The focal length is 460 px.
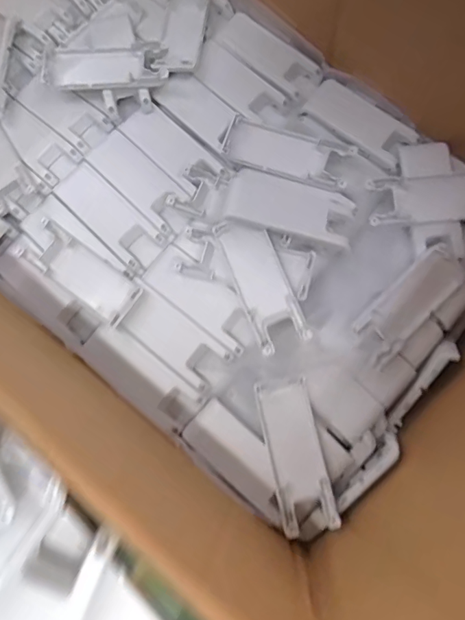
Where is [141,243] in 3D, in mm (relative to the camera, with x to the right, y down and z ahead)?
(-75, -55, 381)

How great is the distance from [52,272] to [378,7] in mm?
333

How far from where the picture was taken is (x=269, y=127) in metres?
0.389

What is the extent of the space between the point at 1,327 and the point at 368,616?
0.264 metres

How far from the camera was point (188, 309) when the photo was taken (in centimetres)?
36.3

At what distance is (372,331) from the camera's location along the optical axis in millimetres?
348

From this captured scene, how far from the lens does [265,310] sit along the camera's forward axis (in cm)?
34.8

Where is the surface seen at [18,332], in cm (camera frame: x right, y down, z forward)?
(-14.6, 1.5, 31.6)

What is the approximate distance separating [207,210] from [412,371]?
207 mm

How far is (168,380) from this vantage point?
352 mm

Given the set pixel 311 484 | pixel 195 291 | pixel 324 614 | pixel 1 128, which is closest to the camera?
pixel 324 614

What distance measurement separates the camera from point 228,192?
1.246 feet

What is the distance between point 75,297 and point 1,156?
0.488ft

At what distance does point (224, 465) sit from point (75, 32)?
0.407 meters

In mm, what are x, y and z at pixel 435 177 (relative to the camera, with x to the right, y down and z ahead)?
(159, -104, 366)

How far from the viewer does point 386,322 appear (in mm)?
350

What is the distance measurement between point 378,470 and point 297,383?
0.082 metres

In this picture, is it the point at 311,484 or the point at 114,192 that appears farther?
the point at 114,192

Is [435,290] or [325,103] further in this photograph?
[325,103]

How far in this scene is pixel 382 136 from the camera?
386 mm

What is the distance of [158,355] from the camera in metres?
0.357

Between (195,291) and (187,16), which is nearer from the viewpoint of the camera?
(195,291)

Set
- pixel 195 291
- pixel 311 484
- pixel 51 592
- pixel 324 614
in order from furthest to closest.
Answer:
pixel 195 291, pixel 311 484, pixel 324 614, pixel 51 592
